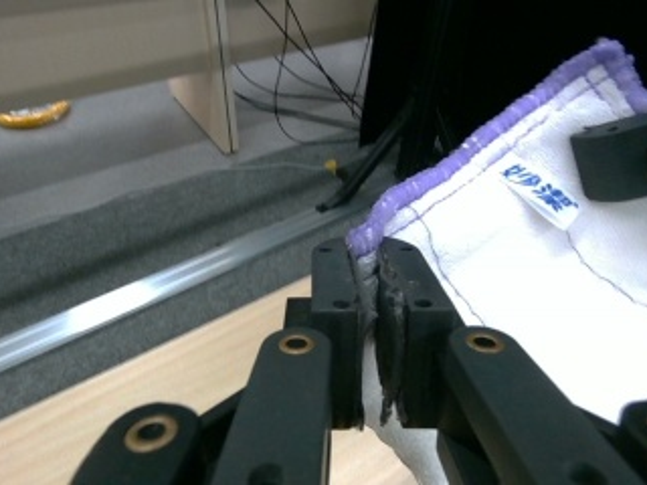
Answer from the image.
Would you say the spot at x=112, y=298 or the cloth seen at x=555, y=273 is farther from the camera? Tell me briefly. The spot at x=112, y=298 sits farther back.
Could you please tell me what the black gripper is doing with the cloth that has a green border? The border is actually purple.
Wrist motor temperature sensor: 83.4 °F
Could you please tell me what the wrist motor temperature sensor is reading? The wrist motor temperature sensor is reading 83.4 °F.
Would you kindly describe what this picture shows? A black robotic gripper is pinching the edge of a pale cloth above a light wooden surface, with a metal rail, grey carpet and some cables in the background.
Find the distance between the metal rail seen at x=102, y=312 and the camera. A rough figure will do. Tell me briefly. 43 inches.
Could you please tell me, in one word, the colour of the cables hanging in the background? Black
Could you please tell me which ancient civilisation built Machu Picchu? The Inca civilisation
